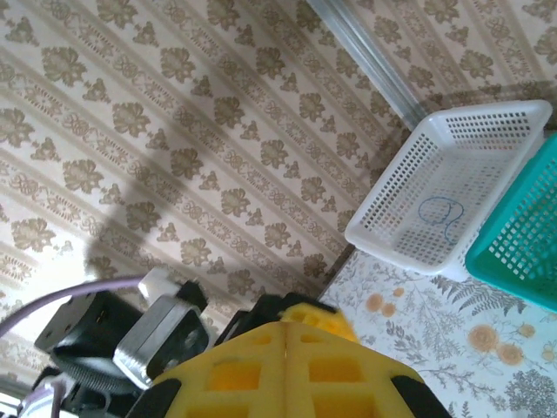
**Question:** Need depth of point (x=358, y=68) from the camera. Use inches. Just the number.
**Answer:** 31.9

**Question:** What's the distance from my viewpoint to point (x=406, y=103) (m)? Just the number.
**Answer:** 0.854

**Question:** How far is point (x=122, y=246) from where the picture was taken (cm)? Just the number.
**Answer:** 69.1

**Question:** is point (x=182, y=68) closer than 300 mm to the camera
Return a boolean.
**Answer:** false

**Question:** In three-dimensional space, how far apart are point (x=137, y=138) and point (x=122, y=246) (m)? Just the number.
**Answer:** 0.222

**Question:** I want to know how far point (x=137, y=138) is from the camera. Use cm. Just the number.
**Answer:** 66.3

